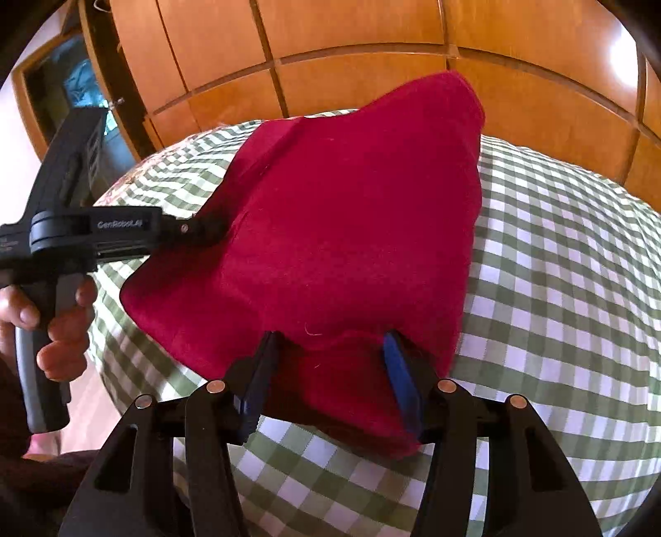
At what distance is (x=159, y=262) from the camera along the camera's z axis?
149mm

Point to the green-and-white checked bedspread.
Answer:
[558,289]

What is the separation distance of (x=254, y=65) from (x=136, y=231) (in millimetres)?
599

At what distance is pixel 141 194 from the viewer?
400 millimetres

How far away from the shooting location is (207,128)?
2.224 ft

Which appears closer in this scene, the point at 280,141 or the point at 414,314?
the point at 414,314

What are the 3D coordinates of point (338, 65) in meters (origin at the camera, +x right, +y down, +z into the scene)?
(0.018, -0.423, 0.382)

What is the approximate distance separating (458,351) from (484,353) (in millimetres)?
16

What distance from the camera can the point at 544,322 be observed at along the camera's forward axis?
12.1 cm

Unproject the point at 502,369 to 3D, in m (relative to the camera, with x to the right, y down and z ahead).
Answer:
(0.096, 0.052, 0.111)

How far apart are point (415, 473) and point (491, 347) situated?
3.18 inches

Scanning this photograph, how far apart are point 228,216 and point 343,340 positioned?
0.129 meters

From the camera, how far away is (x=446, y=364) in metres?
0.103

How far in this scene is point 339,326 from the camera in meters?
0.117

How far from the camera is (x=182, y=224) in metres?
0.144

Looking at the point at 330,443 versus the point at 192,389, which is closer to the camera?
the point at 330,443

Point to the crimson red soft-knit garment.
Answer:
(351, 231)

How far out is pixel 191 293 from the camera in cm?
14.7

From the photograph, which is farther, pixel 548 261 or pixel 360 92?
pixel 360 92
